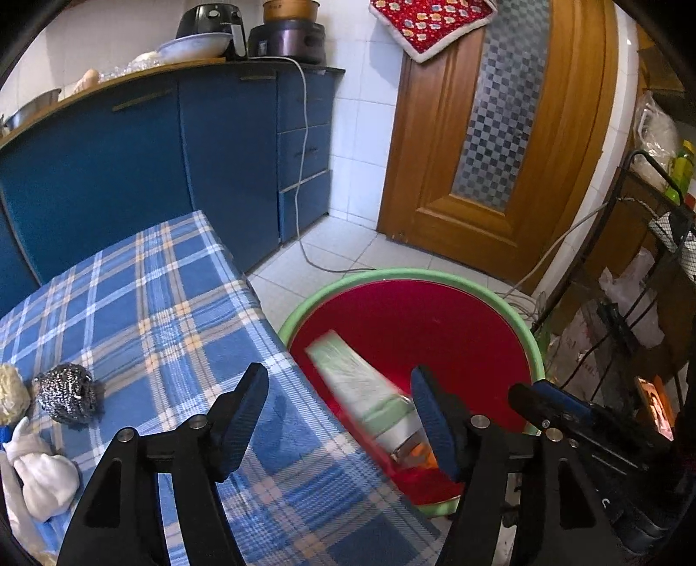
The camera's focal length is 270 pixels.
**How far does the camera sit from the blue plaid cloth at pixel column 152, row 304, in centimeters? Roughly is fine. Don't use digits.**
Twenty centimetres.

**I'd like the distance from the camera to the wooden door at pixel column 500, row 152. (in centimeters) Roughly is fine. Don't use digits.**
Eighty-one centimetres.

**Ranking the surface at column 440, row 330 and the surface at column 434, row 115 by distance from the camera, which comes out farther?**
The surface at column 434, row 115.

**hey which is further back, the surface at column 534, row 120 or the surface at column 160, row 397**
The surface at column 534, row 120.

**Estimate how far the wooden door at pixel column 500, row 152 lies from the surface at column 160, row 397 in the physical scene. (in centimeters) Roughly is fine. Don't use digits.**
One hundred eighteen centimetres.

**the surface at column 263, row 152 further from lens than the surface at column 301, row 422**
Yes.

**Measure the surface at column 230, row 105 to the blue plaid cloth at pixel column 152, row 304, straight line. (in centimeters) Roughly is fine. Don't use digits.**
Sixty-eight centimetres.

